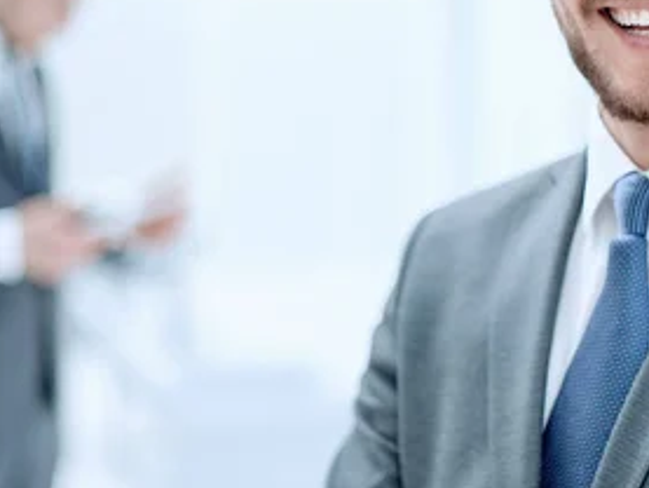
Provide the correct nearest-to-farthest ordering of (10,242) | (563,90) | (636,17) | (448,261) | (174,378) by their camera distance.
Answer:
(636,17), (448,261), (10,242), (563,90), (174,378)

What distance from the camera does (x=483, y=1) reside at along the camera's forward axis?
4290 millimetres

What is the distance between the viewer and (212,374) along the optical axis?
4.68 m

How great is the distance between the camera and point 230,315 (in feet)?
17.5

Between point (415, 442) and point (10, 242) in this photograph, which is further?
point (10, 242)

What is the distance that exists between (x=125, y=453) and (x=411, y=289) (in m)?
4.01

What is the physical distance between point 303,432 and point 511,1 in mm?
1255

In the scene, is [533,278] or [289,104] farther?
[289,104]

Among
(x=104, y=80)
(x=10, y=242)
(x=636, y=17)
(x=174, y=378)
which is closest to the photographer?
(x=636, y=17)

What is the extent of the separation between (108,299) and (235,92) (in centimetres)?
278

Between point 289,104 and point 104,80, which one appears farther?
point 104,80

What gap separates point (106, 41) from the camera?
8717 millimetres

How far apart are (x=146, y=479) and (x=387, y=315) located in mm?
3454

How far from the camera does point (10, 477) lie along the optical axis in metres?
3.10

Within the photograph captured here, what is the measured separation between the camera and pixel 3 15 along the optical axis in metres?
3.13

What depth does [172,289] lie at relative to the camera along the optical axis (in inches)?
294

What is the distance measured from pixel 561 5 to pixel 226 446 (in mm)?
3282

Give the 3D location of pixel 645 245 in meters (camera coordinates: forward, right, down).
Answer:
(1.28, 0.25, 0.00)

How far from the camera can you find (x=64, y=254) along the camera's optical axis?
303 cm

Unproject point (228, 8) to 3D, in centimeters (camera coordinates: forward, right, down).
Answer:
(512, -29, -72)

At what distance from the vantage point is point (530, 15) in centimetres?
407

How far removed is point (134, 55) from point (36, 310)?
227 inches

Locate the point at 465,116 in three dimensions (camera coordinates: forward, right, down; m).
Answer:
(4.36, 0.37, -0.33)
